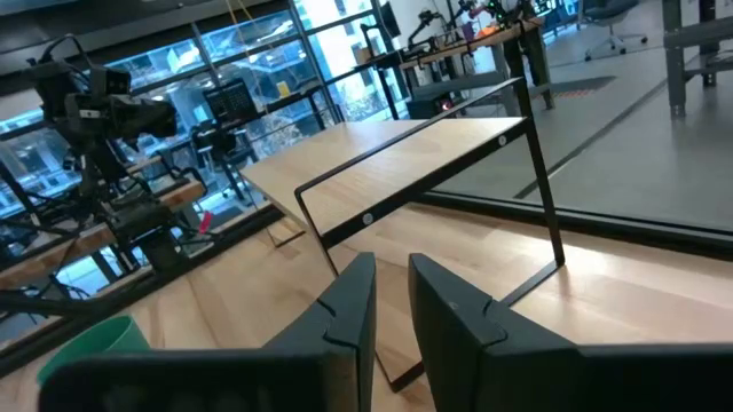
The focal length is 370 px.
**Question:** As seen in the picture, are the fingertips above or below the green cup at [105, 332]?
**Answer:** above

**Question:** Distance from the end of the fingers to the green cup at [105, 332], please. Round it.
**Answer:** around 37 cm

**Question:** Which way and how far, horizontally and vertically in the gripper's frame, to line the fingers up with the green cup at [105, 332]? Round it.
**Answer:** left: 26 cm, down: 18 cm

